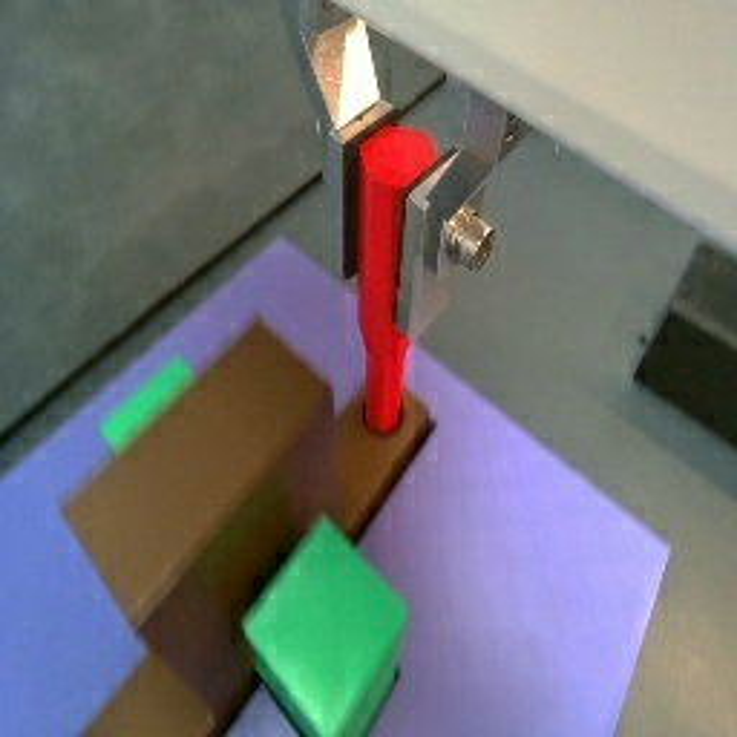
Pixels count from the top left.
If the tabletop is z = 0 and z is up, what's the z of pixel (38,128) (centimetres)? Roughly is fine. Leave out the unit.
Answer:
9
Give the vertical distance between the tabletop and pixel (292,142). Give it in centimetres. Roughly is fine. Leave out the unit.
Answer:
3
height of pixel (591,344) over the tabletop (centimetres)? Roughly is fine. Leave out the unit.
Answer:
0
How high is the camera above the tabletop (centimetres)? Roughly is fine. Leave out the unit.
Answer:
22
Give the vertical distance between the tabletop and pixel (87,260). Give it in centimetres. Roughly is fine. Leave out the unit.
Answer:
4
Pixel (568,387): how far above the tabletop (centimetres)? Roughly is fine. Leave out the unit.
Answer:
0
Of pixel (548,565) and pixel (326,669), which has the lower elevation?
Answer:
pixel (548,565)
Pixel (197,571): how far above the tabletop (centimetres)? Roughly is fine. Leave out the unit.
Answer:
13
